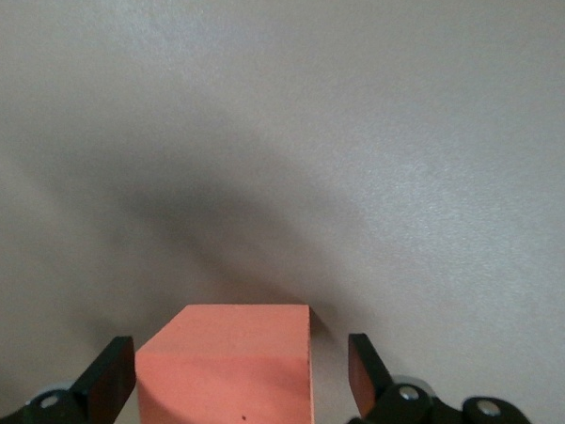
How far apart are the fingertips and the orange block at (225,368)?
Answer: It measures 4.6 cm.
